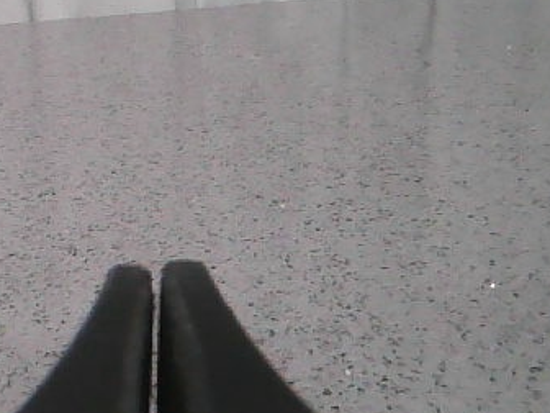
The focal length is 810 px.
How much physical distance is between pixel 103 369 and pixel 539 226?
0.330 meters

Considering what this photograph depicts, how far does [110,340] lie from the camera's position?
0.304 feet

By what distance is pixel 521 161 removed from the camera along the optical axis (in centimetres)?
44.8

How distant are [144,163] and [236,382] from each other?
371 mm

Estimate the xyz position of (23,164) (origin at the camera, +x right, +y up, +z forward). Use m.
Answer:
(-0.142, 0.023, 0.447)

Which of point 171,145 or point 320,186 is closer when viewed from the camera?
point 320,186

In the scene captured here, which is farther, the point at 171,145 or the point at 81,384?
the point at 171,145

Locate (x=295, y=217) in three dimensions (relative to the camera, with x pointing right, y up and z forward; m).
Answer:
(0.010, -0.005, 0.395)

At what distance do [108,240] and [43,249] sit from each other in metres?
0.031

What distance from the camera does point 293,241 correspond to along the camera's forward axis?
0.375 m

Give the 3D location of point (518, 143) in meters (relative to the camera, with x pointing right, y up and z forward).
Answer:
(0.131, 0.036, 0.468)

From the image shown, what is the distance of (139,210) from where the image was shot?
1.310 ft

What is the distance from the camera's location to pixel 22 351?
0.303m

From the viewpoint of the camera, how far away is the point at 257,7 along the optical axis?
746 millimetres

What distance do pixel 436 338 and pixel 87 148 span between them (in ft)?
0.789

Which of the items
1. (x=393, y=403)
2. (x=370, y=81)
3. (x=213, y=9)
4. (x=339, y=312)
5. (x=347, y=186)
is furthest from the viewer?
(x=213, y=9)

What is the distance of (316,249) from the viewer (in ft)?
1.212

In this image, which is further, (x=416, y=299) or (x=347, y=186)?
(x=347, y=186)

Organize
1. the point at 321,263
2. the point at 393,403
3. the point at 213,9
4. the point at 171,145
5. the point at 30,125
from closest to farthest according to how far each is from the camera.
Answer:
the point at 393,403 < the point at 321,263 < the point at 171,145 < the point at 30,125 < the point at 213,9

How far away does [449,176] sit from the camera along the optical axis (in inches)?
17.03

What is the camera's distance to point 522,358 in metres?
0.307

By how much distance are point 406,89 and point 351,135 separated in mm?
85

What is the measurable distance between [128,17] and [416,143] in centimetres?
36.0
